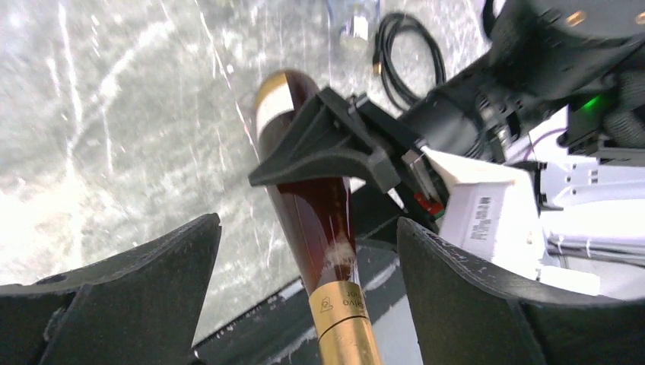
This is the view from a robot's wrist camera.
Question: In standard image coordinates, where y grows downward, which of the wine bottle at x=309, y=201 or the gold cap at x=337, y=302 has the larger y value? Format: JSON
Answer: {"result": "the gold cap"}

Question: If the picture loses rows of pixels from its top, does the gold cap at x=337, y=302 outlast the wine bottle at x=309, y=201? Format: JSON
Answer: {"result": "yes"}

